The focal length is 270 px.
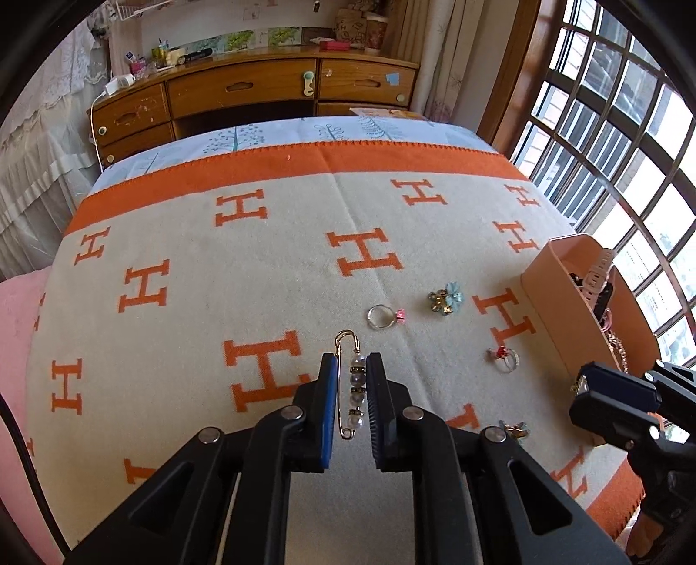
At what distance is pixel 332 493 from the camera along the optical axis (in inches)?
4.28

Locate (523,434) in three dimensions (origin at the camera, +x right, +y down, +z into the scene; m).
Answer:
(0.106, 0.084, 0.119)

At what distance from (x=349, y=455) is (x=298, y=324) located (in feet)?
0.267

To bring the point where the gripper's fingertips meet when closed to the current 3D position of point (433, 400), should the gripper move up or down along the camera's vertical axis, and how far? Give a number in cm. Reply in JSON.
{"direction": "down", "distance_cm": 2.6}

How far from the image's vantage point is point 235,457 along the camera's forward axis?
64 millimetres

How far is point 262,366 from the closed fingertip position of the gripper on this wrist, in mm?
49

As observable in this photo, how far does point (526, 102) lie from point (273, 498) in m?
0.966

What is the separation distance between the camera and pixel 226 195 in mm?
221

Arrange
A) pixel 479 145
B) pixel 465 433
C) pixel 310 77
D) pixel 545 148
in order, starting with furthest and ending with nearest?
pixel 310 77 → pixel 545 148 → pixel 479 145 → pixel 465 433

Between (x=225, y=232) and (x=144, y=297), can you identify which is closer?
(x=144, y=297)

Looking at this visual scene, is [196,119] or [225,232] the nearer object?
[225,232]

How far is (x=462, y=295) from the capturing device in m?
0.184

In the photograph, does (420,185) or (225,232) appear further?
(420,185)

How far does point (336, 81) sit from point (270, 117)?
253 mm

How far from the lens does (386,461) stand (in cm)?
6.4

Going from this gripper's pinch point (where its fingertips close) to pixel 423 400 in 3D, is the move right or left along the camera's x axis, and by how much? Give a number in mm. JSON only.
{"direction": "right", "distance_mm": 44}

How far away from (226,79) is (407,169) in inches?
29.18

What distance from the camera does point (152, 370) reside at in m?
0.130

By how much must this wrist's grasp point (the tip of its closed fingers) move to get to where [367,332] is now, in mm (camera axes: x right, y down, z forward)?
(13, -12, 31)

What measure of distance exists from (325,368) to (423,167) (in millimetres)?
270

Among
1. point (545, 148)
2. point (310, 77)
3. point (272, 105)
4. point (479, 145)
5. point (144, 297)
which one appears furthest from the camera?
point (272, 105)

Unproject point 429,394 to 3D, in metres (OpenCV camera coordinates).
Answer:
(0.048, 0.058, 0.143)

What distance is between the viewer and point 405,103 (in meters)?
0.760

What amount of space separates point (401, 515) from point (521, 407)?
0.104 m

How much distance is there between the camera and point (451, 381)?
148 mm

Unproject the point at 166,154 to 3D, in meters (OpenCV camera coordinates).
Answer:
(-0.249, -0.195, 0.271)

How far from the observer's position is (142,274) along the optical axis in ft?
0.543
